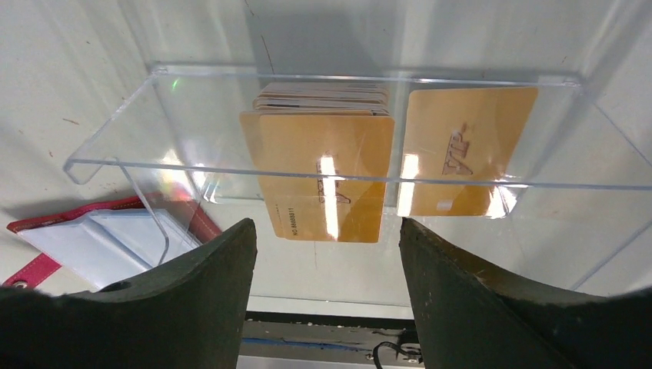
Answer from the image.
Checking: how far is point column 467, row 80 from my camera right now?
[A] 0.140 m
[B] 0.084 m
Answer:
[A] 0.140 m
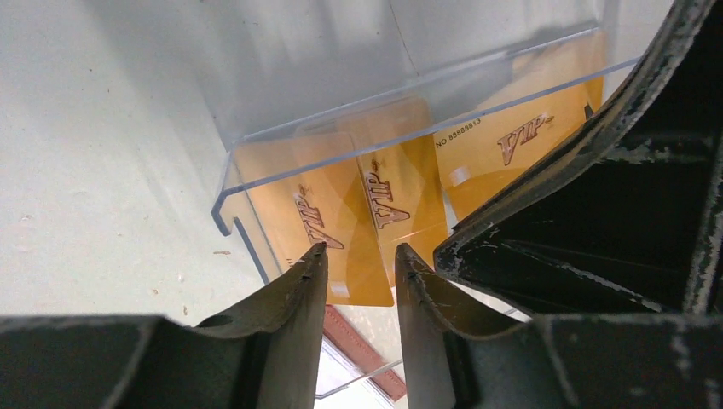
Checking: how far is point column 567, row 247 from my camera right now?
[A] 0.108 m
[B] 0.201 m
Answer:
[A] 0.108 m
